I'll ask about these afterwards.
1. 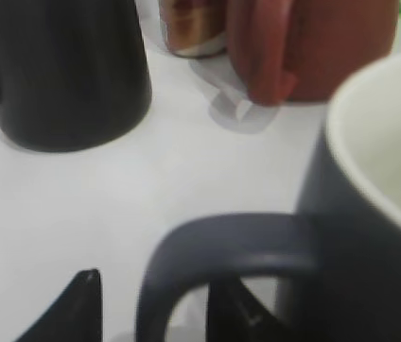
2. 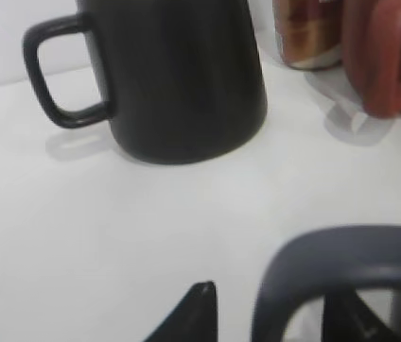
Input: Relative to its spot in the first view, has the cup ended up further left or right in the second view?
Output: right
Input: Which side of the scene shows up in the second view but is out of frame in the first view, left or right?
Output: left
